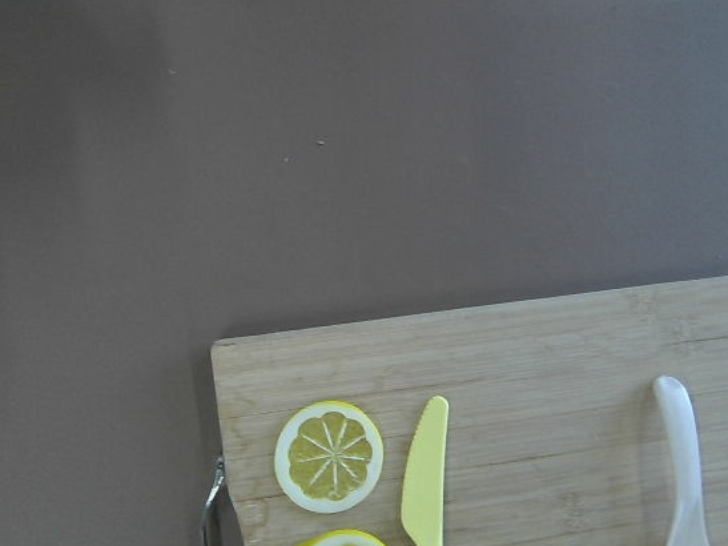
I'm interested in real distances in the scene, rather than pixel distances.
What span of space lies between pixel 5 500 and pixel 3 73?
232 mm

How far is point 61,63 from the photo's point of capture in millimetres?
339

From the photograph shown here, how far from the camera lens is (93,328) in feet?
1.10

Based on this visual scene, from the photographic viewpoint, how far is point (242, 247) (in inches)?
13.54

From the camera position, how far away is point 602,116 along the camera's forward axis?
1.211ft

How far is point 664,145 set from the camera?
372mm

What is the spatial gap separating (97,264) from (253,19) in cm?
16.3

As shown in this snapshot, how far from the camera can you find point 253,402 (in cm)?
32.8

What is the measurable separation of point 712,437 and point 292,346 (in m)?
0.24

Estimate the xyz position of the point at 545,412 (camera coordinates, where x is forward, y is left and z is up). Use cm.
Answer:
(34.7, -10.0, -7.7)

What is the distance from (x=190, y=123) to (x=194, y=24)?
0.06 metres

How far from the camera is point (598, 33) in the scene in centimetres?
37.0

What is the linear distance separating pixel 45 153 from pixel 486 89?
0.25 meters

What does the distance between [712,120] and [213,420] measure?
34.2 cm

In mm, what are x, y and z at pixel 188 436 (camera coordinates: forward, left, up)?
(338, 96, -89)

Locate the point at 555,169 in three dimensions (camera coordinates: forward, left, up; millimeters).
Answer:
(366, -113, 61)

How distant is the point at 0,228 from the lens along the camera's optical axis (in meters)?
0.33

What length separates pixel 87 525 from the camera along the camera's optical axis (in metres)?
0.33
